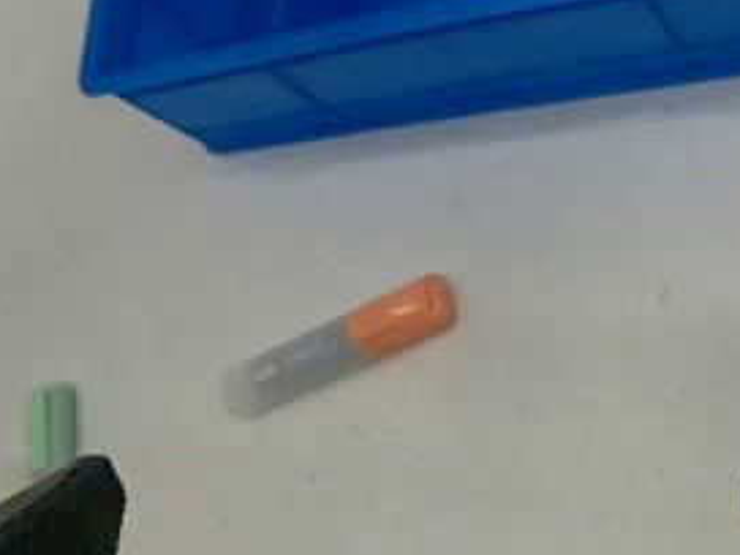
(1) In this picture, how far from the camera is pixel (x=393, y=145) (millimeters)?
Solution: 490 mm, roughly.
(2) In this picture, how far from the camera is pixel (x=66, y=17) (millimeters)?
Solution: Roughly 649 mm from the viewpoint.
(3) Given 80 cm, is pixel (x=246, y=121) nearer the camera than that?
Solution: yes
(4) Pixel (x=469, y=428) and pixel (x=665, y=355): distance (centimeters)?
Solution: The distance is about 8.5 cm.
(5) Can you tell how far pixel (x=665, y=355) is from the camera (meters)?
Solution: About 0.393 m.
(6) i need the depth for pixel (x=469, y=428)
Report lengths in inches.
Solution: Around 16.9 in.
